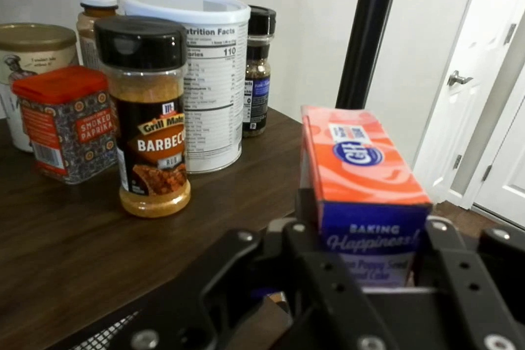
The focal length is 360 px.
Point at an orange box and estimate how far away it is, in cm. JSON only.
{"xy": [366, 162], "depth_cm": 14.0}
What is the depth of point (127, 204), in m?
0.277
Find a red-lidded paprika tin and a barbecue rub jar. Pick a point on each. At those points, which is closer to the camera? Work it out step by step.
Red-lidded paprika tin: pixel (67, 122), depth: about 27.4 cm
Barbecue rub jar: pixel (151, 133), depth: about 24.3 cm
Comparison: 24.3 < 27.4
Answer: barbecue rub jar
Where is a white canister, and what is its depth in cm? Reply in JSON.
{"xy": [215, 89], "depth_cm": 29.8}
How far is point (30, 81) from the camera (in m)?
0.272
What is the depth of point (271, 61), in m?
0.795
